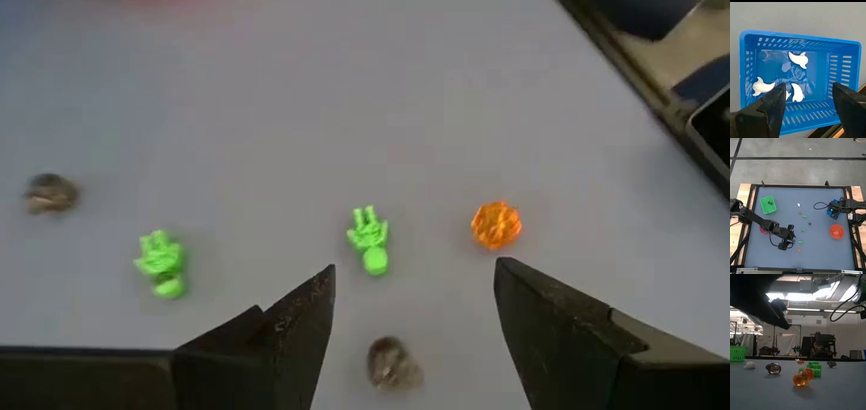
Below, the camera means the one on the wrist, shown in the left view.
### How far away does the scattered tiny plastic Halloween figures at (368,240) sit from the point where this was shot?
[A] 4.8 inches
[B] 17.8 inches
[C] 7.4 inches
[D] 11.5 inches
C

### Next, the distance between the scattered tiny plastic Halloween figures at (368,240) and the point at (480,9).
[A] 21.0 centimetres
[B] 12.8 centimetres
A

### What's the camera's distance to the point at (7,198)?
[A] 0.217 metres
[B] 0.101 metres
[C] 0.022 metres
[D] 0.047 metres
A

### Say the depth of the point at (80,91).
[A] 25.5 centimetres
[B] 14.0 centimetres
A

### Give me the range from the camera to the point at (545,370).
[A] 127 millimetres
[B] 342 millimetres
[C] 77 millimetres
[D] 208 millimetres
C

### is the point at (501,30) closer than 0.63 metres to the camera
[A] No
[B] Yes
B

